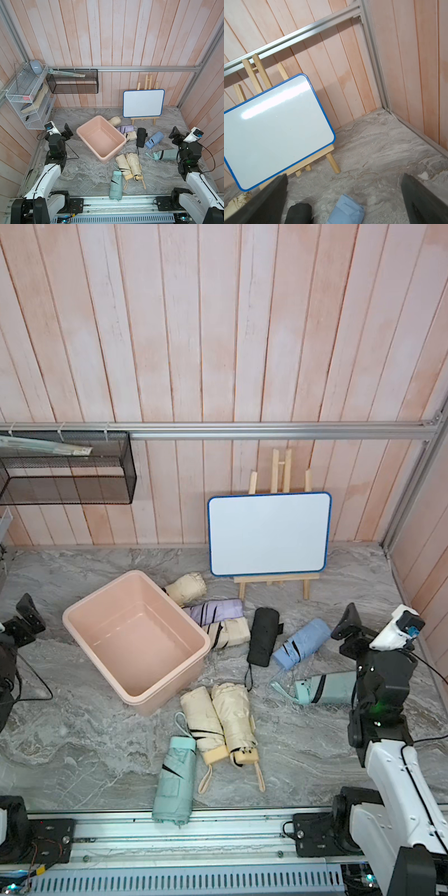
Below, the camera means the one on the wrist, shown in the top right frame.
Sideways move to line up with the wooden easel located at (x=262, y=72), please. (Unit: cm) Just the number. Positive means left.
23.6
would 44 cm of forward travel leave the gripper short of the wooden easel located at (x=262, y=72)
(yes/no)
no
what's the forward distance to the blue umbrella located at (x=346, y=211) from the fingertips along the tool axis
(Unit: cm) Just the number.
7.7
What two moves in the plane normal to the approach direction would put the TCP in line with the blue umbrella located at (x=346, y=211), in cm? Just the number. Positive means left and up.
(-0.1, -19.2)
